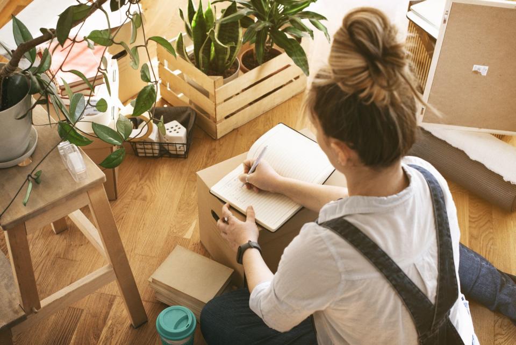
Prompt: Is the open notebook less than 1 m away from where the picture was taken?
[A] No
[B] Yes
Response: [A] No

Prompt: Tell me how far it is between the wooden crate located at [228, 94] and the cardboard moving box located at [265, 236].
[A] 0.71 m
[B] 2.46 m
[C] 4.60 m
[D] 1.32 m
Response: [A] 0.71 m

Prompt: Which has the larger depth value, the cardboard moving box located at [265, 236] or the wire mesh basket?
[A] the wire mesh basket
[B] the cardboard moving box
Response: [A] the wire mesh basket

